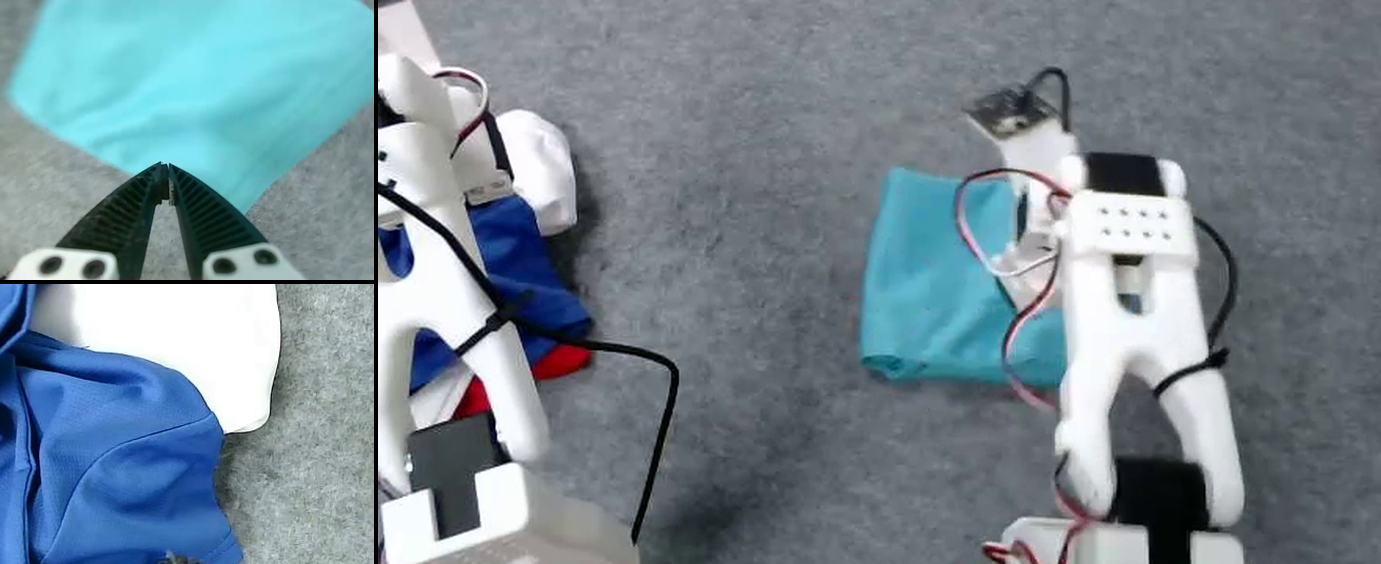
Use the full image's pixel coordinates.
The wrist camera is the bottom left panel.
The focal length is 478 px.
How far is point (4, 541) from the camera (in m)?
0.18
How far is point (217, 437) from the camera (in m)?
0.20
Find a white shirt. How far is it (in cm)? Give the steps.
Pixel: (176, 318)
Opposite edges: (55, 338), (279, 338)
Span in the image = 279 − 55 = 224 px
Real span ≈ 10.1 cm
Distance from the camera = focal length × real span ÷ span in the image = 478 × 10.1 ÷ 224 = 21.6 cm
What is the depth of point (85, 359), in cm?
18.9
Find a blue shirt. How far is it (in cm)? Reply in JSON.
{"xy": [40, 486], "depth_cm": 18.5}
